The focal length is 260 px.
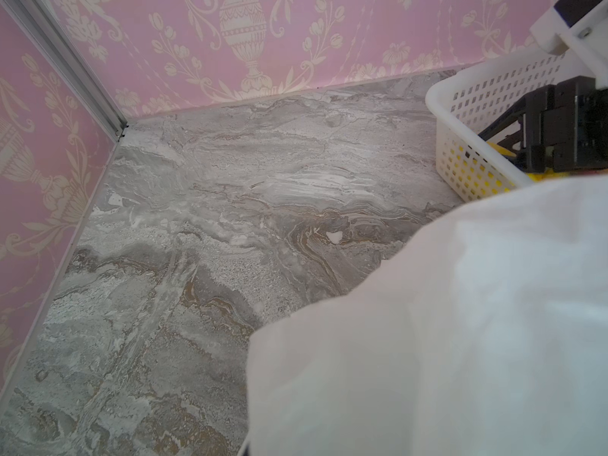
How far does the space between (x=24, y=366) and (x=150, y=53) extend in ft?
1.615

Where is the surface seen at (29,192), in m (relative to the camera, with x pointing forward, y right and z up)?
(0.368, -0.421, 0.052)

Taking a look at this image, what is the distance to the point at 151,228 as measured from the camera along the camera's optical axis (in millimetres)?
368

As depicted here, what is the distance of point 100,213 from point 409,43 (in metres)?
0.616

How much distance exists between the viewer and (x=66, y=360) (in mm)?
282

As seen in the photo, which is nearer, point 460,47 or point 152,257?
point 152,257

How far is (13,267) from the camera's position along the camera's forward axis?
1.110 feet

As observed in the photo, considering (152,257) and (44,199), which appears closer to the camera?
(152,257)

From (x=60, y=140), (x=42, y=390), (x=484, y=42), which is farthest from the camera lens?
(x=484, y=42)

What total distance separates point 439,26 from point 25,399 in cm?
78.4

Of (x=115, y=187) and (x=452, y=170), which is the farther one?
(x=115, y=187)

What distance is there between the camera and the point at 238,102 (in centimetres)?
51.4

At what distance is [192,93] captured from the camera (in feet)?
1.726

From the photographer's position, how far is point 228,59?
0.482 m

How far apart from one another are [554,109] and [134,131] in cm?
62.3

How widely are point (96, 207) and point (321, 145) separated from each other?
15.04 inches

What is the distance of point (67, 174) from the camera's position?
1.423ft

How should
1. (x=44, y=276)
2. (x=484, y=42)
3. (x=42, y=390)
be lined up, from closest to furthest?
(x=42, y=390) → (x=44, y=276) → (x=484, y=42)

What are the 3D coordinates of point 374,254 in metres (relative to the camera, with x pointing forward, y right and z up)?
(0.321, 0.085, -0.030)

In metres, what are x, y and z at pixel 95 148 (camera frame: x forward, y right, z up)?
(0.502, -0.432, 0.153)

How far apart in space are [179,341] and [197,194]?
20.6 cm

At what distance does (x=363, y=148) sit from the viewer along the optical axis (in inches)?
16.44

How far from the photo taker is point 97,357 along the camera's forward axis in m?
0.281
